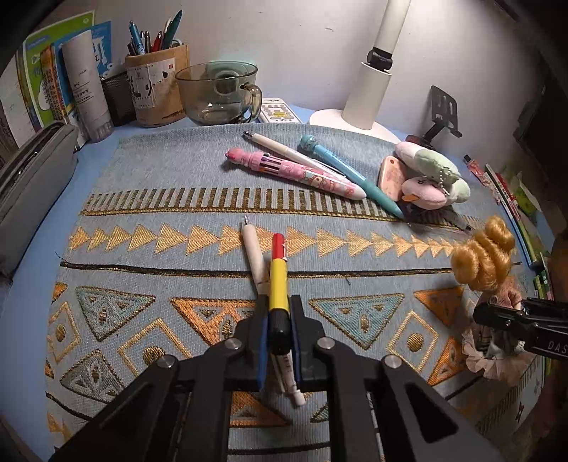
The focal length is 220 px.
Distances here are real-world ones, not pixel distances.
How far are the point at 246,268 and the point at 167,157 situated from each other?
0.16 metres

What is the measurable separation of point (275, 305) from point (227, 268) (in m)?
0.06

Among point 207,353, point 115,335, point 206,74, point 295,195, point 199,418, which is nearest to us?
point 199,418

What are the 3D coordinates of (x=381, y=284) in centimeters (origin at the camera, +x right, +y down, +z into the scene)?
(8.6, 3.3, 16.6)

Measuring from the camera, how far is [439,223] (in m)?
0.22

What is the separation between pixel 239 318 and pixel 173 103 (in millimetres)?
291

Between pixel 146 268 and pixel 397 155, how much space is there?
30.2cm

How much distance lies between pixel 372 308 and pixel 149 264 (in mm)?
177

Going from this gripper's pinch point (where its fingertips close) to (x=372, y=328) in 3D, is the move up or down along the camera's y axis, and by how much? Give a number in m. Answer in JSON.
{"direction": "down", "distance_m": 0.029}

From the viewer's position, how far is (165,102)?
8.84 inches

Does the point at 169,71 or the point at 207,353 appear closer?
the point at 207,353

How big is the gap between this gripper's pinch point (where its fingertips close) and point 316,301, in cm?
3.6

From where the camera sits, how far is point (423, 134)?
33.1cm

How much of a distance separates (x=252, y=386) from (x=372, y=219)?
18.5 centimetres

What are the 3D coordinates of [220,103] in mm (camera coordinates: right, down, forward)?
(-67, -166, 211)

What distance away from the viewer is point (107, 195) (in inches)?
6.96

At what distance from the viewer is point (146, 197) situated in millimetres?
181

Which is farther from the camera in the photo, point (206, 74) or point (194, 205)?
point (206, 74)

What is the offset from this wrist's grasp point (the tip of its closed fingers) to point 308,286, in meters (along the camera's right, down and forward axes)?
(0.022, -0.004, 0.028)

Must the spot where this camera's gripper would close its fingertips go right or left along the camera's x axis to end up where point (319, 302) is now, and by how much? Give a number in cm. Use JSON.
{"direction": "right", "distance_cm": 3.0}

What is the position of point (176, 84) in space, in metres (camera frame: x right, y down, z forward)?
(-0.137, -0.215, 0.212)

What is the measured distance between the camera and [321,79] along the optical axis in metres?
0.28

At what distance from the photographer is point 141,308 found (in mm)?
131

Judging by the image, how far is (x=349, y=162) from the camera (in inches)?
8.81

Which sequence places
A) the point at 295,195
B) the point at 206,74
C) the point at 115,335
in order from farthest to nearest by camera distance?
the point at 206,74, the point at 295,195, the point at 115,335

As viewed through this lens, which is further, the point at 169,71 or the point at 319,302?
the point at 169,71

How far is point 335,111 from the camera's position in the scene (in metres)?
0.29
